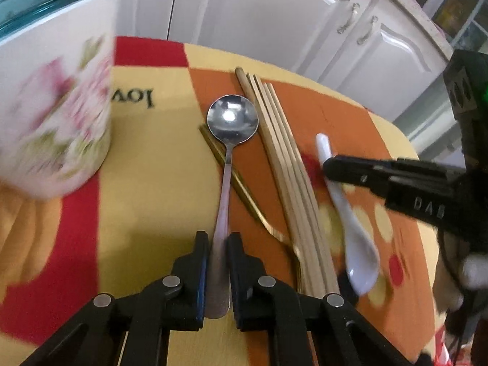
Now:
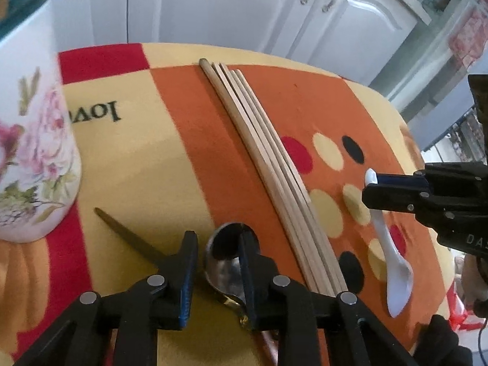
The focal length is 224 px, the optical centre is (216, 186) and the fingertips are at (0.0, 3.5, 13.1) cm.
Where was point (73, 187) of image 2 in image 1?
[99, 158]
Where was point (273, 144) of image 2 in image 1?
[293, 156]
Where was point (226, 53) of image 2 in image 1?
[261, 66]
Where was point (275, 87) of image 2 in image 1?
[302, 107]
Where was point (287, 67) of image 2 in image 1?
[316, 90]
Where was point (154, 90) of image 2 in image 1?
[189, 88]
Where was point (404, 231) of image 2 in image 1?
[403, 264]
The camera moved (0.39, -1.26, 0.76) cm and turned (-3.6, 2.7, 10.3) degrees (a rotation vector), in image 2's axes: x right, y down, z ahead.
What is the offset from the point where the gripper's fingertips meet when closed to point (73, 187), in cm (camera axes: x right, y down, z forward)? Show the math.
Match in image 1: (99, 158)
Lens distortion: significant, but it mostly cancels in the depth
Corrected for the turn = (99, 158) rotated by (3.6, -2.7, -10.3) degrees = (80, 166)
Parallax in y = 166 - 187 = -21 px
Pixels from centre = 166 - 186 = -20 px
Depth = (focal length * move down - pixels from centre * move ahead) / parallax = (224 * (-1.26) - (-20) * 0.76) / (-21) = (-282.24 - (-15.2)) / (-21) = -267.04 / (-21) = 12.7 cm
Right of the camera ≈ -9.5 cm
Down from the camera ≈ 0.1 cm
From the fingertips = (right, down, depth) - fingertips = (-9.5, 0.1, 12.7) - (0.0, 3.5, 13.1) = (-9.5, -3.4, -0.4) cm
Between the fingers? no
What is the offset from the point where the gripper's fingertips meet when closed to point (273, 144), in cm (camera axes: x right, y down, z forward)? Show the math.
Match in image 1: (293, 156)
Lens distortion: small
Corrected for the turn = (293, 156) rotated by (3.6, -2.7, -10.3) degrees = (274, 130)
Parallax in y = 130 - 144 = -14 px
Pixels from centre = 130 - 186 = -56 px
Depth = (focal length * move down - pixels from centre * move ahead) / parallax = (224 * (-1.26) - (-56) * 0.76) / (-14) = (-282.24 - (-42.56)) / (-14) = -239.68 / (-14) = 17.1 cm
Right of the camera ≈ 4.5 cm
Down from the camera ≈ -3.4 cm
From the fingertips = (right, down, depth) - fingertips = (4.5, -3.4, 17.1) - (0.0, 3.5, 13.1) = (4.5, -6.9, 4.0) cm
Between the fingers? no
